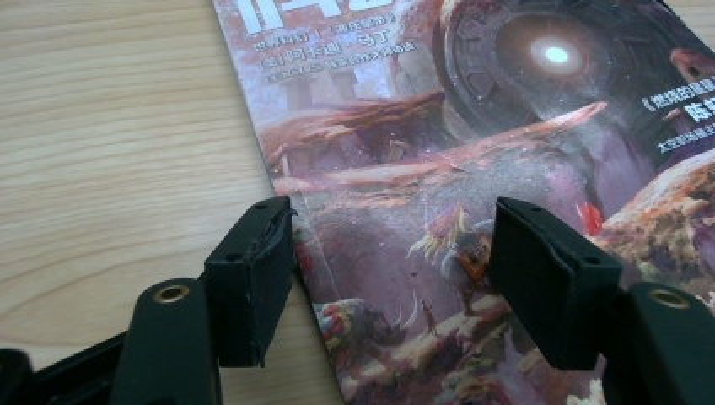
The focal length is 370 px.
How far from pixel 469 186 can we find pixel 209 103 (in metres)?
0.100

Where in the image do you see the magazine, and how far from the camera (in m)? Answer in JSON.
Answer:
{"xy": [471, 169], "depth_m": 0.115}

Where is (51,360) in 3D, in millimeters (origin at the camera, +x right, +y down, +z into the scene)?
(-86, 44, 102)

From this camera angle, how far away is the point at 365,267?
96 mm

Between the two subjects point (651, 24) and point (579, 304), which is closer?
point (579, 304)

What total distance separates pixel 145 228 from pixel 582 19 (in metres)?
0.187

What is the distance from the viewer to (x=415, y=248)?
9.9 cm

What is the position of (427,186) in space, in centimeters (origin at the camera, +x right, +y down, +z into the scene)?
(2.1, -0.5, 10.9)

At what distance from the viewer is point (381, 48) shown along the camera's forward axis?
0.136 metres

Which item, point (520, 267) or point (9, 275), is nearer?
point (520, 267)

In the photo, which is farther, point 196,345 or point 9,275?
point 9,275

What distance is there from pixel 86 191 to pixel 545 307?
0.459 ft

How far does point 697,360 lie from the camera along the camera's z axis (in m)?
0.048

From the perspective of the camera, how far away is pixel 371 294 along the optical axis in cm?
9.3

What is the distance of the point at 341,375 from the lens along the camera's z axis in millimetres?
87

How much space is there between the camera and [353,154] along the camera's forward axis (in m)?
0.113

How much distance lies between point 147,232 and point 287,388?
0.067 meters

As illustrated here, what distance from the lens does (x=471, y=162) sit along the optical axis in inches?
4.57
